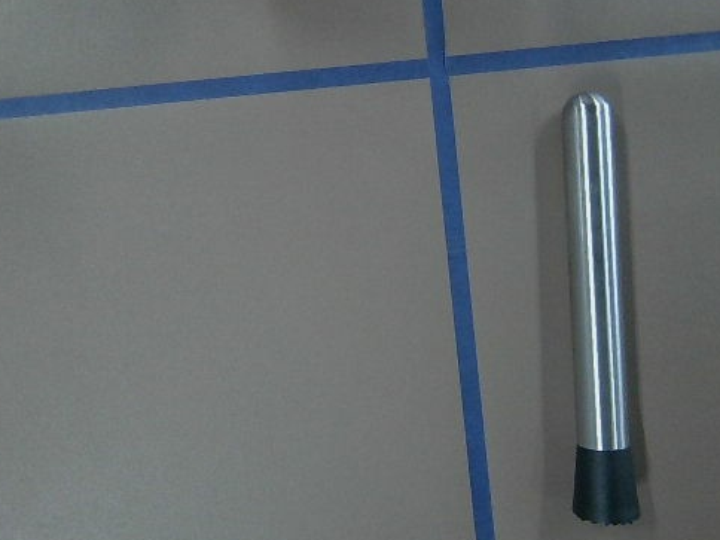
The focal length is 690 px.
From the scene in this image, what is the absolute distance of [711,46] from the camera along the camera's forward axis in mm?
343

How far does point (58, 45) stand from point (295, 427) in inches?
8.82

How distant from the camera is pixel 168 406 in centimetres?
35.5

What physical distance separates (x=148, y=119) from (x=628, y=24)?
0.806 ft

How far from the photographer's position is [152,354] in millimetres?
354

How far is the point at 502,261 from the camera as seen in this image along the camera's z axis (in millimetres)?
350

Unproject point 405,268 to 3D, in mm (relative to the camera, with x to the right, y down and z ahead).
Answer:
(23, -1, 350)

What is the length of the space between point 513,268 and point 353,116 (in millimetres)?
112

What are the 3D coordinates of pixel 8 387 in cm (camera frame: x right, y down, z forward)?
(-17.7, 5.9, 35.5)

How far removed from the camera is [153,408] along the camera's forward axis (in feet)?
1.17

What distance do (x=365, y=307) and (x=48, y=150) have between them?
6.92 inches

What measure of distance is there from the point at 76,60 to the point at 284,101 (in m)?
0.10

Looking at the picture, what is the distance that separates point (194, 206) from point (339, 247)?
0.08 meters

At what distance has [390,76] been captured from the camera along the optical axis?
0.34 m

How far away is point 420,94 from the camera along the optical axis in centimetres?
34.5

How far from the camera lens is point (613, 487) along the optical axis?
343mm

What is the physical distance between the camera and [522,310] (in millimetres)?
351

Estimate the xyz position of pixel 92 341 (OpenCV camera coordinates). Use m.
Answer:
(-0.134, 0.036, 0.354)
